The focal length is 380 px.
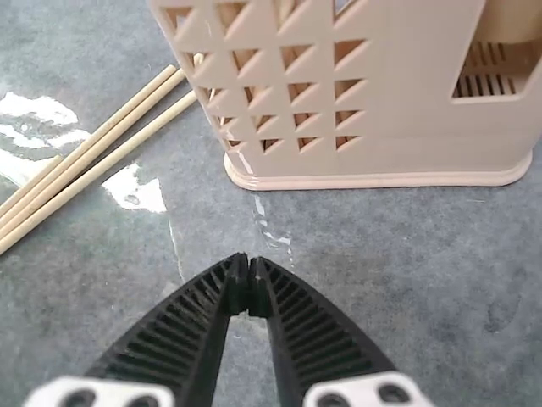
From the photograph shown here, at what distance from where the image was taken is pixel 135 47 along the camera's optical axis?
10.22 inches

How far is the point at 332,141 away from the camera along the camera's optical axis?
0.154m

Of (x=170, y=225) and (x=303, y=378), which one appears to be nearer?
(x=303, y=378)

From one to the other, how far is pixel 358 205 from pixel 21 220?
0.572 feet

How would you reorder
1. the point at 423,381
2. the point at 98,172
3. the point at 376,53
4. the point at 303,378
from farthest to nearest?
the point at 98,172, the point at 423,381, the point at 376,53, the point at 303,378

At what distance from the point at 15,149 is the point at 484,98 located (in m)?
0.250

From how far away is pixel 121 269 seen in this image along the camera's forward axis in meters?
0.184

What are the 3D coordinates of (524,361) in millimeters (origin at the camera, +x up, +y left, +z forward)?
(-59, -92, 142)

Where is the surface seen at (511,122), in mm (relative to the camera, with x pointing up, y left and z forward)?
(30, -85, 140)

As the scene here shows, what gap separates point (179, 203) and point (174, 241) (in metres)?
0.020

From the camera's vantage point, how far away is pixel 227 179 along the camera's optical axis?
19.9 centimetres

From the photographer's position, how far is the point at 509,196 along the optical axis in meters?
0.173

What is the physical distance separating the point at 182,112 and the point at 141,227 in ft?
0.244

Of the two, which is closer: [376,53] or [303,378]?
[303,378]

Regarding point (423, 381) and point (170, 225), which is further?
point (170, 225)

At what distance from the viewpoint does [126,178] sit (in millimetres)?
209

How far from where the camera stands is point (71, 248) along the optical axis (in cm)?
19.3

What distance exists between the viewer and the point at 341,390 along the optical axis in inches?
2.87

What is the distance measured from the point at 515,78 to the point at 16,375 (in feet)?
0.803

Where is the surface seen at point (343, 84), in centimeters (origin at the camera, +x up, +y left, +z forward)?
(3.9, -2.1, 12.6)

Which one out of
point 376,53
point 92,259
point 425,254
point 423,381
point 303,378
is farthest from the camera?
point 92,259

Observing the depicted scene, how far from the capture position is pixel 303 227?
7.10 inches

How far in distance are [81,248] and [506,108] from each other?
7.71 inches
